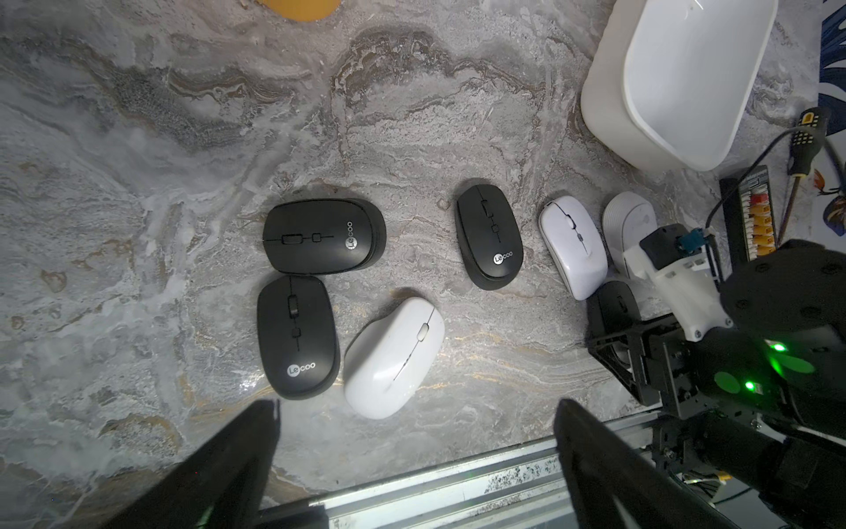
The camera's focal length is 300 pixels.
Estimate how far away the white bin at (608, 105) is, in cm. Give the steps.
Real size ≈ 16.0 cm
Edge pixels: (598, 46), (748, 98)
Size in the image = sqrt((748 - 598)^2 + (98 - 46)^2) = 159 px
Depth = focal length * real size / size in the image = 300 * 16.0 / 159 = 30.2 cm
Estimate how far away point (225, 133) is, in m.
0.23
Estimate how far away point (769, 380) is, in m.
0.21
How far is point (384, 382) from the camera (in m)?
0.25
